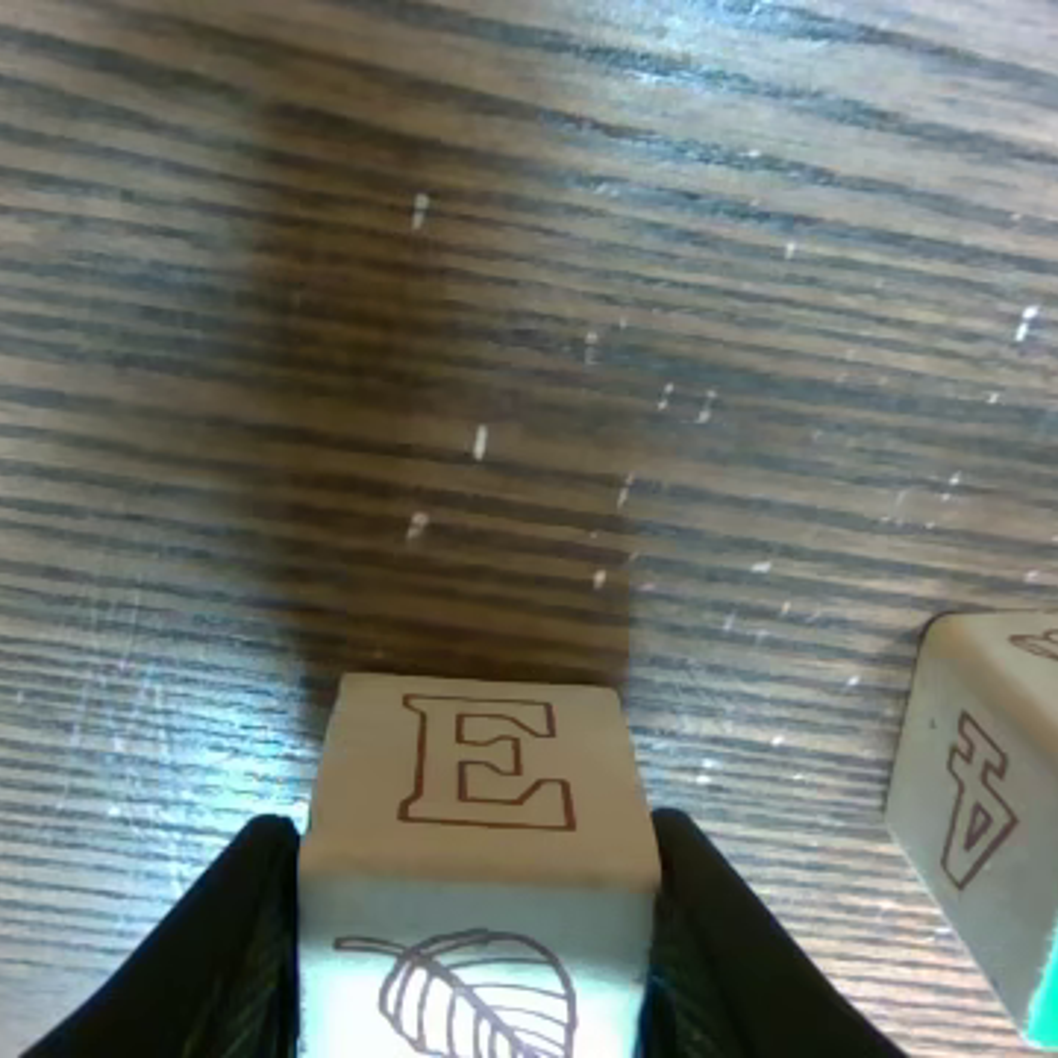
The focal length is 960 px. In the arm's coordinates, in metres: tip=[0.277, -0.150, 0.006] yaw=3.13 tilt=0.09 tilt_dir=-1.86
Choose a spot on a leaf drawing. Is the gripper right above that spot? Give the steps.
Leaf drawing: pixel (477, 997)
Going straight down, the gripper lands at: (437, 869)
Error right in the image ≈ 0.003 m
Error up in the image ≈ -0.001 m
Image right, in the arm's axes = (cos(yaw), sin(yaw)) = (cos(3.13), sin(3.13)) = (-1.000, 0.012)
Image up, in the arm's axes = (-sin(yaw), cos(yaw)) = (-0.012, -1.000)
Move = error right × image right + error up × image up = 0.003 × (-1.000, 0.012) + (-0.001) × (-0.012, -1.000) = (-0.003, 0.001) m
Target = tip + move = (0.277, -0.150) + (-0.003, 0.001) = (0.274, -0.149) m
Distance to move = √((-0.003)² + 0.001²) = 0.003 m
Lined up (within 0.02 m)? 0.003 < 0.02, so yes
